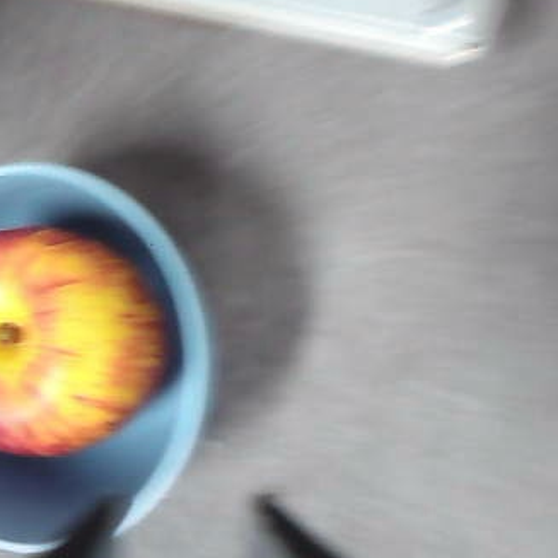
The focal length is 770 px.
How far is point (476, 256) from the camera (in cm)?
24.5
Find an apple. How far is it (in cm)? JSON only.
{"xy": [38, 325], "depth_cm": 22.6}
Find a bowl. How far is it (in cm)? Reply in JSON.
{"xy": [12, 502], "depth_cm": 26.3}
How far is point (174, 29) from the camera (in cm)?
27.9
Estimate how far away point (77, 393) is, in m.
0.227
